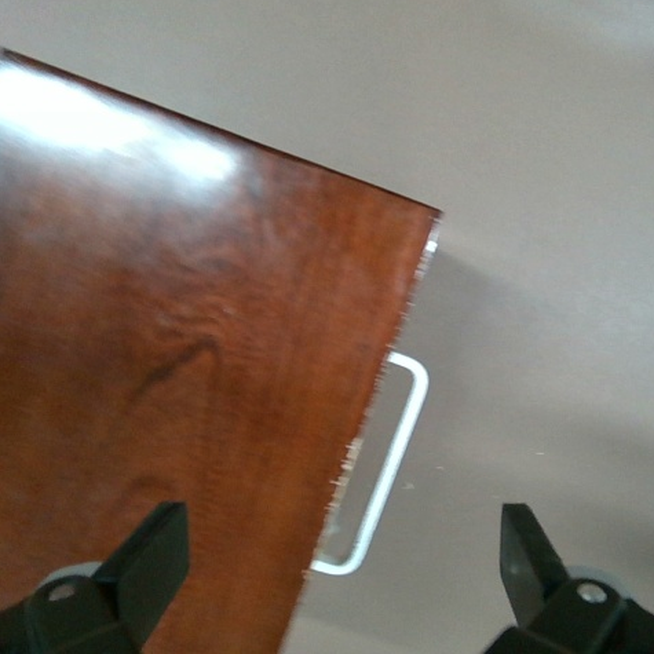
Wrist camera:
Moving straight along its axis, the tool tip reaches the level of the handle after 36.2 centimetres.
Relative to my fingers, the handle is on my left.
